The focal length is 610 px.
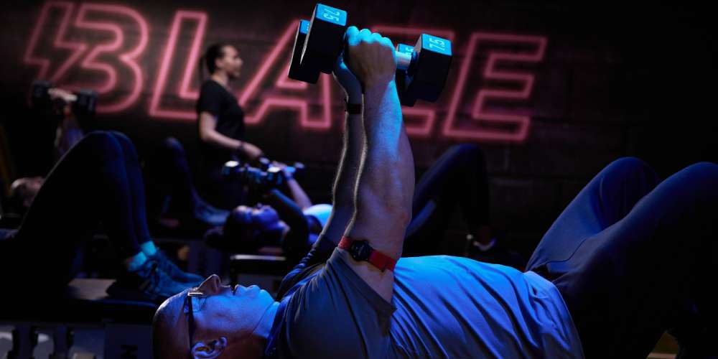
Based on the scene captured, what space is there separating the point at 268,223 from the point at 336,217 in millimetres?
1510

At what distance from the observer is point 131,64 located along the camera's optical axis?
14.9 feet

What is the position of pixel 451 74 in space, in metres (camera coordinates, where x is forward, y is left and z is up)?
(4.55, -0.69, 0.79)

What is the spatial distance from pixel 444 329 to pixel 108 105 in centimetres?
400

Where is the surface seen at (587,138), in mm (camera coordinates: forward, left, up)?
(4582, -1720, 305)

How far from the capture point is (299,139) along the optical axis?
458cm

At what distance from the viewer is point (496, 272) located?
1.32m

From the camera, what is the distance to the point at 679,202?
4.08ft

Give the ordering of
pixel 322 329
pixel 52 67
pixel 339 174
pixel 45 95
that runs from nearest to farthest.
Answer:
pixel 322 329, pixel 339 174, pixel 45 95, pixel 52 67

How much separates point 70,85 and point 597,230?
4.15 m

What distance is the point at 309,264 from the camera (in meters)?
1.45

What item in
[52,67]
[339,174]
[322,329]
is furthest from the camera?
[52,67]

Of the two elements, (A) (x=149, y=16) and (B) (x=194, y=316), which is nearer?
(B) (x=194, y=316)

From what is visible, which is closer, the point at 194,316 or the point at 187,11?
the point at 194,316

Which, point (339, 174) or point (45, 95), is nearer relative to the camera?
point (339, 174)

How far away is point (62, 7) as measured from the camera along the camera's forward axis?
454 centimetres

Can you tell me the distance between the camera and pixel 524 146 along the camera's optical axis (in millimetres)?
4578

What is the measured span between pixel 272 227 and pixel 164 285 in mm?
1004

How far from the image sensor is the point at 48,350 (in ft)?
8.15

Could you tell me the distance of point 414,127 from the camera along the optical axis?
15.0 ft

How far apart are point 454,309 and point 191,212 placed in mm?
2440

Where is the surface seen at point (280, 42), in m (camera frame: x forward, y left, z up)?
(4.55, 0.59, 1.02)

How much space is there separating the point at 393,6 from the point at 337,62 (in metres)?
3.31
